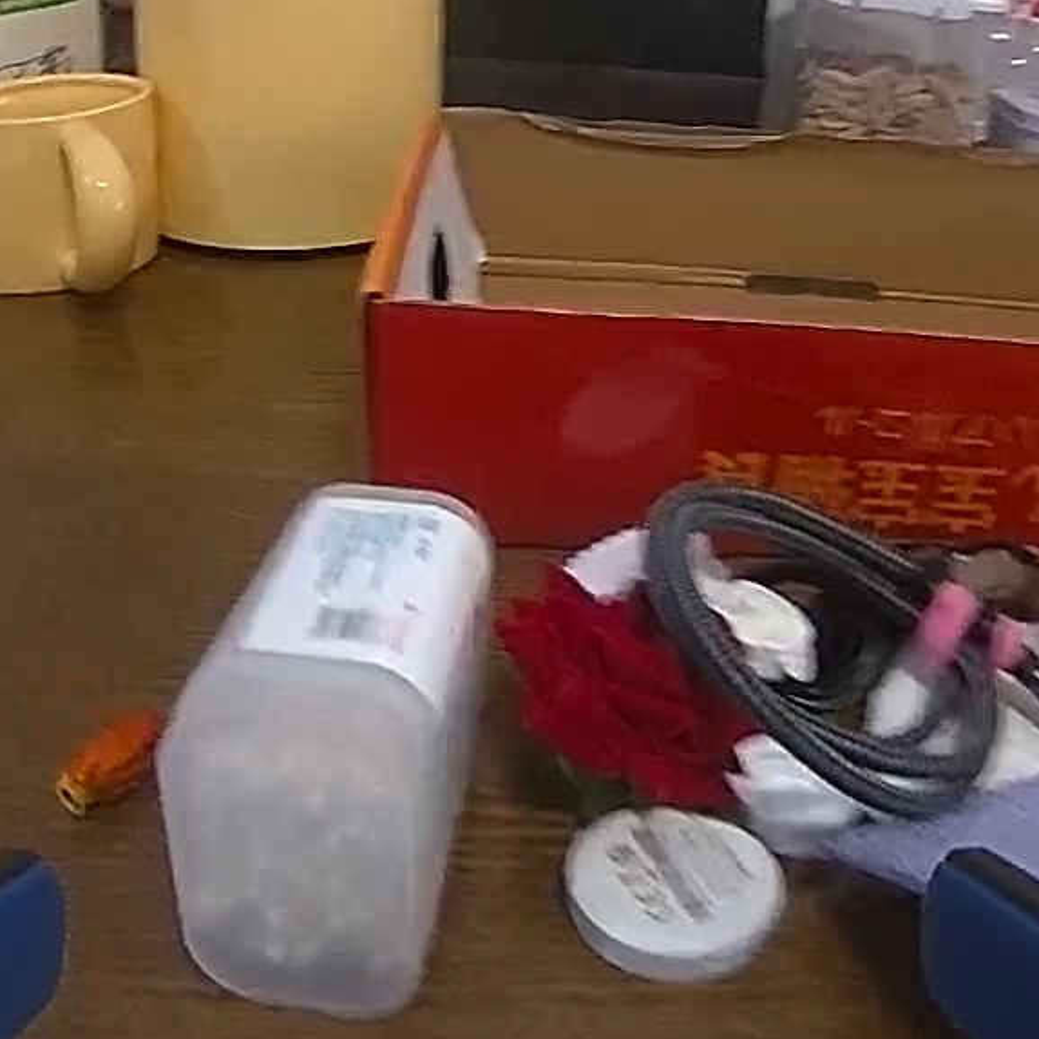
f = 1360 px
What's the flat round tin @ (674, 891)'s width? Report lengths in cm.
I'd say 4cm.
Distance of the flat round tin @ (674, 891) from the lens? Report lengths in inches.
The camera is 10in from the flat round tin @ (674, 891).
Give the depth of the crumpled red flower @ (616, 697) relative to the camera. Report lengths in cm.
Close to 26cm.
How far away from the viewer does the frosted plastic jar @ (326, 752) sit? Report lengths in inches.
Roughly 8in.
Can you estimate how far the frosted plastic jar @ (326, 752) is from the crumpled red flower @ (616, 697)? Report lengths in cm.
The distance is about 7cm.
